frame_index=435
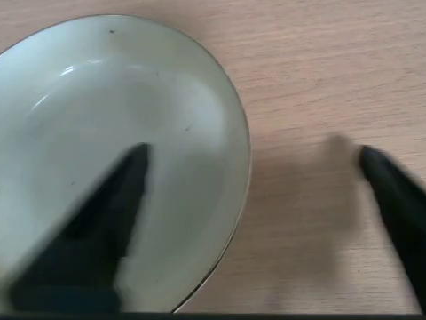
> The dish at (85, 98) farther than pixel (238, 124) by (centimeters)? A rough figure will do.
3
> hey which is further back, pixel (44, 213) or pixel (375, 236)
pixel (44, 213)
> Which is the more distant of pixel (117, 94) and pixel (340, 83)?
pixel (117, 94)
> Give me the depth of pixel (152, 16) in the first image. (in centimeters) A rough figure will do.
19
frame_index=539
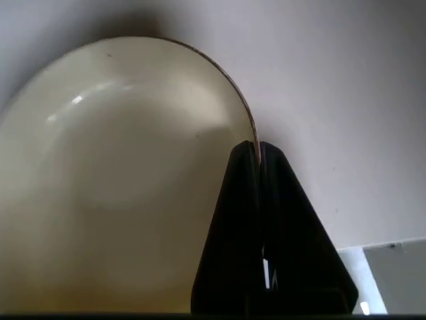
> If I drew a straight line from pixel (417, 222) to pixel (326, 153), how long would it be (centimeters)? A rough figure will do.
6
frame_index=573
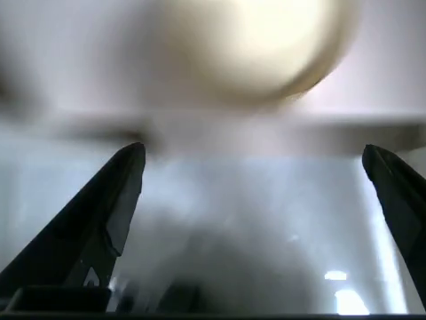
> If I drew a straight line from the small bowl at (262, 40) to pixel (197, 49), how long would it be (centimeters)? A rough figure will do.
6
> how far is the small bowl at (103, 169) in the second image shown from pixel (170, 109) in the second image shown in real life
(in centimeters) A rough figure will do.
5
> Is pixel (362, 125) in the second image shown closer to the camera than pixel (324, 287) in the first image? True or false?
False
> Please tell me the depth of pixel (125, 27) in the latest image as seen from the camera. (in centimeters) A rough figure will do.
28
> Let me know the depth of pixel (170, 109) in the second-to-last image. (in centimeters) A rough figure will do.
17
